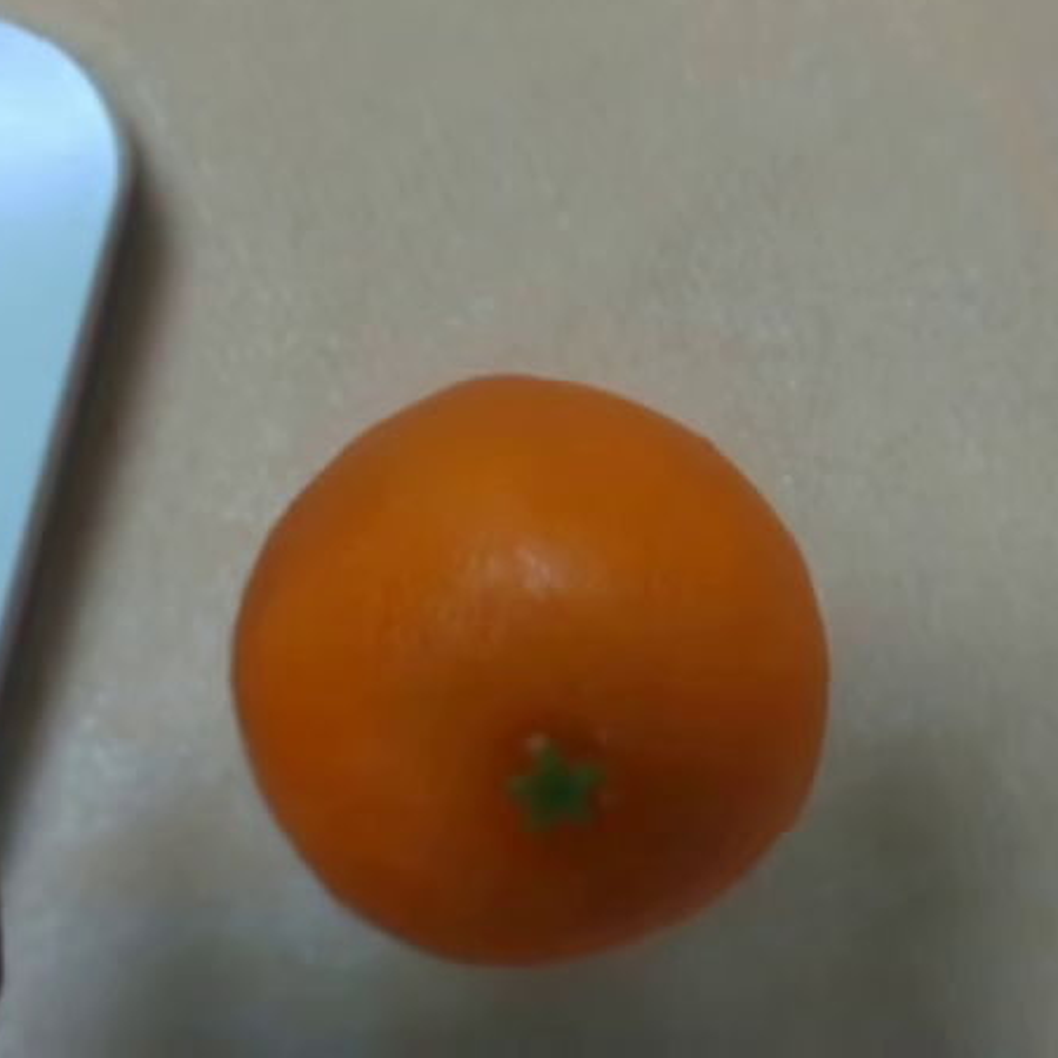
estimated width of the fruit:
7 centimeters.
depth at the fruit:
14 centimeters.
